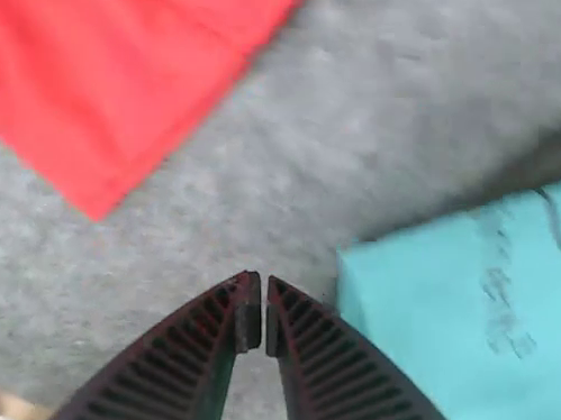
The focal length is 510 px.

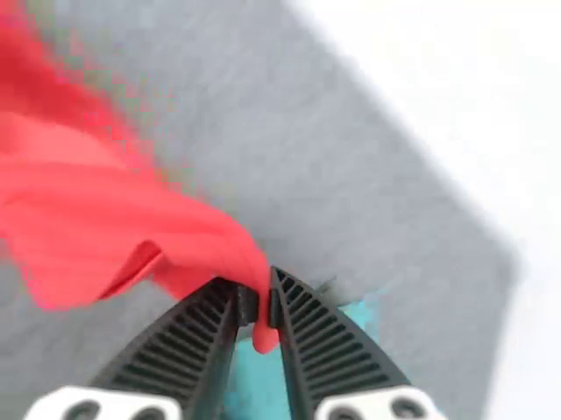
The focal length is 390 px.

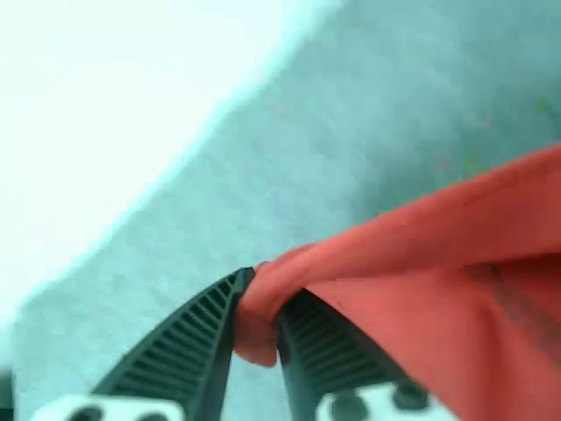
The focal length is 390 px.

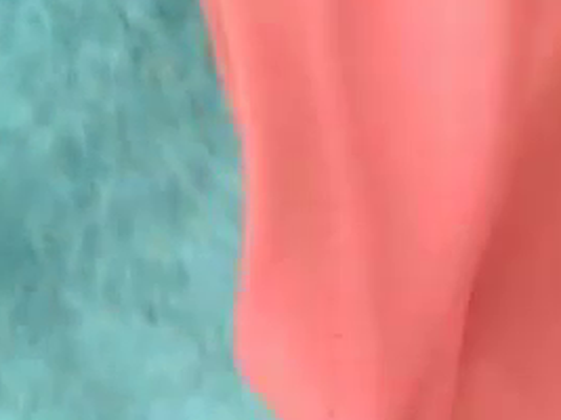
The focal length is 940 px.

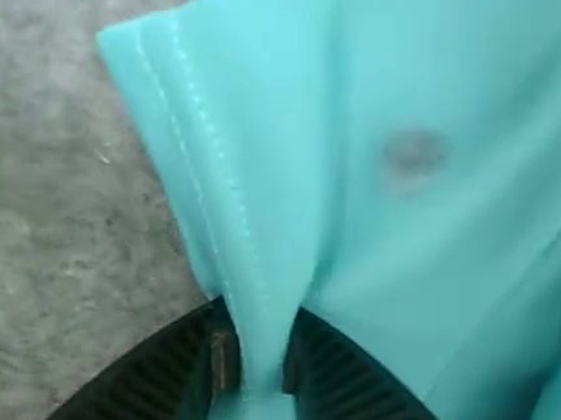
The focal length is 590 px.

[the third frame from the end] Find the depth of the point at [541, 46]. Somewhere near 21 cm.
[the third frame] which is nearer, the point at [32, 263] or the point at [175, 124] The point at [175, 124] is nearer the lens.
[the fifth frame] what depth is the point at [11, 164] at Depth: 11 cm.
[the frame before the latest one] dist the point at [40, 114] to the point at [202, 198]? My estimate is 4 cm.
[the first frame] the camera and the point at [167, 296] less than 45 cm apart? Yes
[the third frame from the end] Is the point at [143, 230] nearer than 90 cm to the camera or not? Yes
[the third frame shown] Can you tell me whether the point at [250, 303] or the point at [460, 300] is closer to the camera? The nearer one is the point at [250, 303].
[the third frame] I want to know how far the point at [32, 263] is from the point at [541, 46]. Looks like 50 cm.
